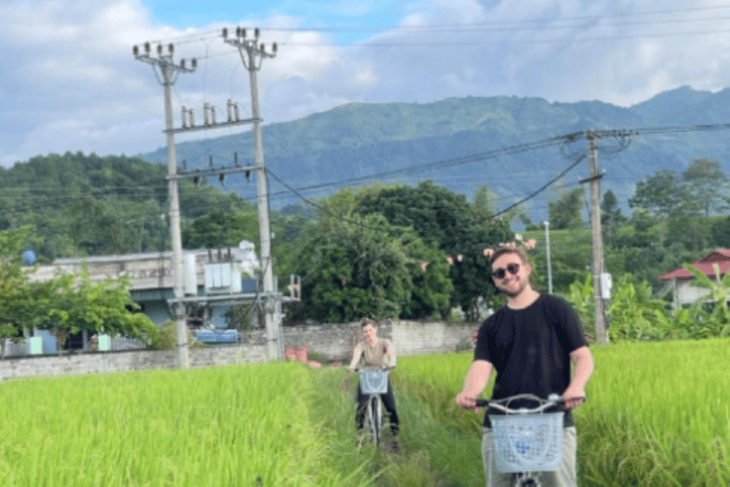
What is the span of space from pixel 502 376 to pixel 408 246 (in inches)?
1996

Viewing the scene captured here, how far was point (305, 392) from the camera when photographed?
1616cm

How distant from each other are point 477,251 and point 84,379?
146ft

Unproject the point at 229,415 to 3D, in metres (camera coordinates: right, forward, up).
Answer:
(-1.01, 8.87, -1.28)

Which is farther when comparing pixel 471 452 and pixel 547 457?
pixel 471 452

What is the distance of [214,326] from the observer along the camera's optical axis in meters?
58.0

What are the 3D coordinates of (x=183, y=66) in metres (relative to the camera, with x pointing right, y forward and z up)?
(-6.44, 42.34, 6.31)

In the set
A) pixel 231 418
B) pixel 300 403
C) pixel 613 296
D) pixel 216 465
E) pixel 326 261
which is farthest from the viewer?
pixel 326 261

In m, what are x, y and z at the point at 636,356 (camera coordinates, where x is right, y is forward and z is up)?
(4.06, 17.78, -1.68)

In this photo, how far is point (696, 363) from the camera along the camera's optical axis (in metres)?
13.4

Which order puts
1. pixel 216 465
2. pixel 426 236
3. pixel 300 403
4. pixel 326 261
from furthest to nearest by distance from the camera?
pixel 426 236
pixel 326 261
pixel 300 403
pixel 216 465

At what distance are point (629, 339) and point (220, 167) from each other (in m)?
14.4

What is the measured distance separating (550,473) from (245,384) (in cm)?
722

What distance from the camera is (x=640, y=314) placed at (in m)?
37.5

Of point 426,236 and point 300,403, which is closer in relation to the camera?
point 300,403

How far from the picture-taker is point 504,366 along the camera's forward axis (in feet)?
21.1

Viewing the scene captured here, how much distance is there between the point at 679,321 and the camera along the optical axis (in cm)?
3503

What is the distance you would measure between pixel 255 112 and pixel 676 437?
33.3 m

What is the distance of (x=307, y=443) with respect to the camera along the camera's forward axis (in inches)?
309

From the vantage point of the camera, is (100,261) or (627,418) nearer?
(627,418)

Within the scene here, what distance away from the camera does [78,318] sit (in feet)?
139

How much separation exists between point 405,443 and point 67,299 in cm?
3068

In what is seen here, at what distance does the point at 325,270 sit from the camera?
53562 mm
